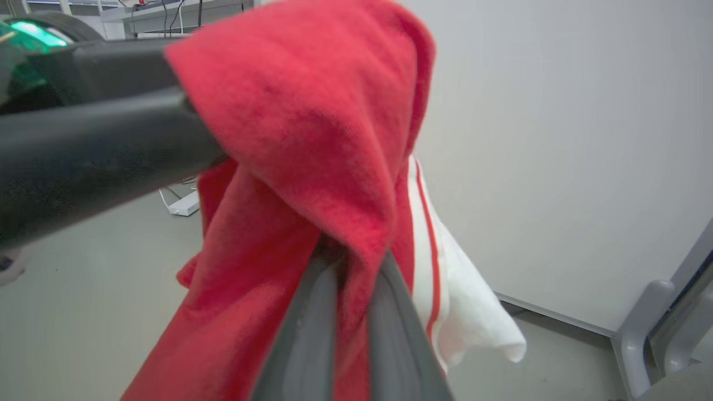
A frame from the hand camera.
Q: From where the camera stands, is the point at (480, 178) or the point at (198, 14) closer?
1) the point at (480, 178)
2) the point at (198, 14)
A: 1
Q: Depth reading at the point at (650, 249)?
1) 475 millimetres
2) 2104 millimetres
3) 1000 millimetres
4) 226 millimetres
A: 1
Q: hey which is further back, the point at (578, 380) or the point at (654, 112)
1) the point at (654, 112)
2) the point at (578, 380)
A: 2
Q: Need depth of the point at (622, 250) from the camera.
1) 291 millimetres
2) 500 millimetres
3) 169 millimetres
4) 860 millimetres
A: 2
Q: Depth to the point at (65, 373), please.
1) 571 millimetres
2) 1047 millimetres
A: 1
